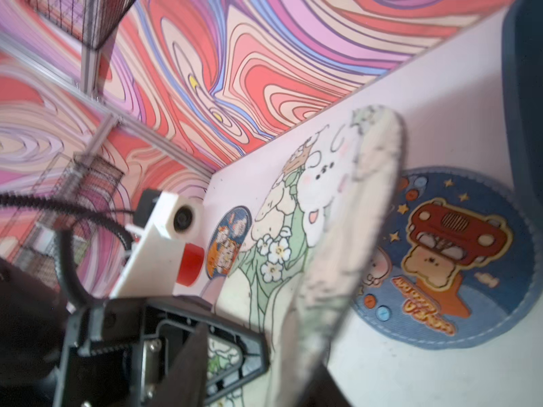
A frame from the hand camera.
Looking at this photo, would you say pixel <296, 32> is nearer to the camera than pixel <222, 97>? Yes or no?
yes
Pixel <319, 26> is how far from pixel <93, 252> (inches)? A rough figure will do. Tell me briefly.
~30 inches
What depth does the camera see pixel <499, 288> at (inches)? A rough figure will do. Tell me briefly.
8 inches.
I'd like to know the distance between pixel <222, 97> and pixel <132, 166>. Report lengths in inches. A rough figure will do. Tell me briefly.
I get 16 inches.
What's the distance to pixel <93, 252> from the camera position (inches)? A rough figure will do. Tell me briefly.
Maybe 24 inches.
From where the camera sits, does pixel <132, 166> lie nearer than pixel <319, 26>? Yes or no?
no
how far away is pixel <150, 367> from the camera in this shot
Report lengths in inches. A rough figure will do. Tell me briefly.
5 inches or so.
